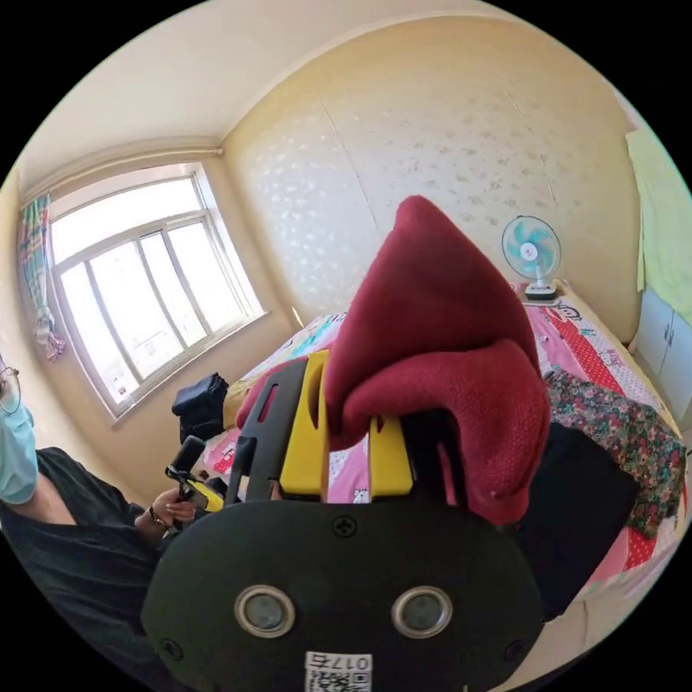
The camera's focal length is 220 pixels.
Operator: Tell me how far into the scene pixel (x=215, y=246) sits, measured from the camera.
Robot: Depth: 188.8 cm.
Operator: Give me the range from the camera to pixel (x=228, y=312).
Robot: Its depth is about 200.4 cm.
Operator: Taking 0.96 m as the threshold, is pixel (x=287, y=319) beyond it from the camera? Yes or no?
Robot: yes
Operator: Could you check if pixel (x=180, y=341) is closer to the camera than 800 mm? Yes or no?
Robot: no
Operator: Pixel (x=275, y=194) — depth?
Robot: Its depth is about 166.5 cm.
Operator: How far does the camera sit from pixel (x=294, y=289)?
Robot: Approximately 216.7 cm.
